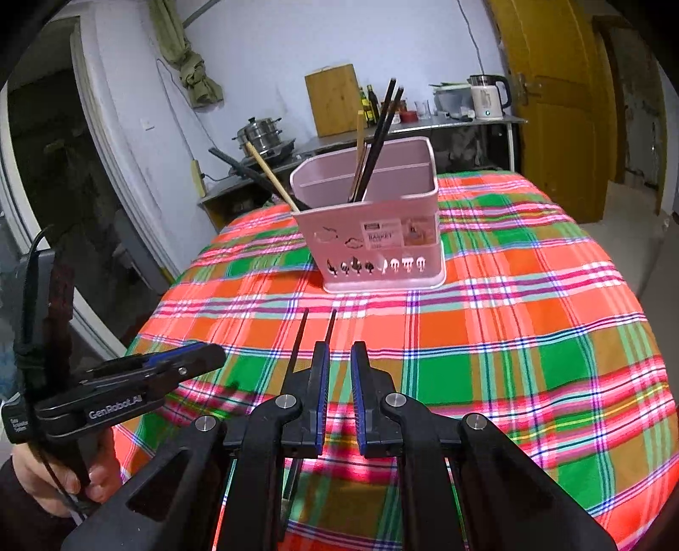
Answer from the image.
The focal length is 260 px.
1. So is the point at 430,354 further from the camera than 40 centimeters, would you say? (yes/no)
no
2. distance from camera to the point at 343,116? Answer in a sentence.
The distance from the camera to the point at 343,116 is 132.8 centimeters.
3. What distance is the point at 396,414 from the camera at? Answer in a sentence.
Seen from the camera, the point at 396,414 lies at a depth of 7.3 centimeters.
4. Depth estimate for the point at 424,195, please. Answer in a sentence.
The picture puts the point at 424,195 at a depth of 20.3 centimeters.
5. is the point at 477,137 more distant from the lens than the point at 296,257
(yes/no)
yes
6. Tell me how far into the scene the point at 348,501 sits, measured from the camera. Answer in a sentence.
The point at 348,501 has a depth from the camera of 13.4 centimeters.
